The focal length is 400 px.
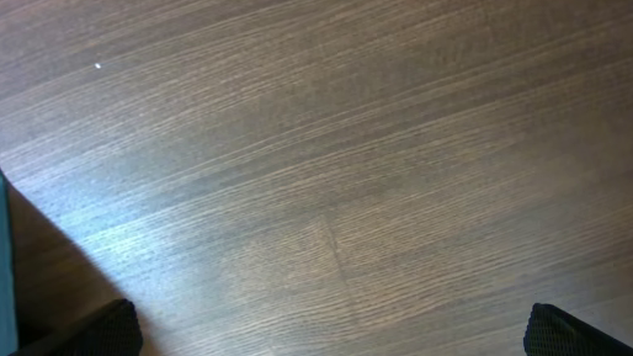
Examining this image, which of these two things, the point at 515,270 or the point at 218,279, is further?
the point at 218,279

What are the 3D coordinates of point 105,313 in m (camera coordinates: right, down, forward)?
(-0.044, 0.028, 0.085)

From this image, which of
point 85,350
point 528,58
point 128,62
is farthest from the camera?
point 128,62

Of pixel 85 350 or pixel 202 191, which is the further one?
pixel 202 191

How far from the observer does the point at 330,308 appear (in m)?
0.324

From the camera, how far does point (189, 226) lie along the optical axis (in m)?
0.333

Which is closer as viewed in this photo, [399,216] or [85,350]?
[85,350]

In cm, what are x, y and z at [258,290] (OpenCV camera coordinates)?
(-4.7, 9.2, 33.0)

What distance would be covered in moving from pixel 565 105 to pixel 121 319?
0.324 m

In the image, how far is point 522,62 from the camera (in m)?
0.297

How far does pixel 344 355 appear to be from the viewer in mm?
325

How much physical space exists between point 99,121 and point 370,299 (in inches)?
10.46

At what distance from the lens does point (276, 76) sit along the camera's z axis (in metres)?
0.318

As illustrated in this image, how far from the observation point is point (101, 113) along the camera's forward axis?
1.099 feet

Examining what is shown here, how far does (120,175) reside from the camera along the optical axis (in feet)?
1.104

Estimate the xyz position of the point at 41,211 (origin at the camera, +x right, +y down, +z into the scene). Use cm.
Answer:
(-23.2, 2.8, 34.6)

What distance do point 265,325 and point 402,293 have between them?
0.377ft

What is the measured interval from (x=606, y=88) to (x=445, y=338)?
231mm

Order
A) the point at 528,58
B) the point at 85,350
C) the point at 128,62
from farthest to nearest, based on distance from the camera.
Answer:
the point at 128,62
the point at 528,58
the point at 85,350

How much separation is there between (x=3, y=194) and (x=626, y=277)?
513mm

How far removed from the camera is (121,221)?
339mm

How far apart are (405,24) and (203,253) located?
24.4cm

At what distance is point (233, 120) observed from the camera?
0.323 metres
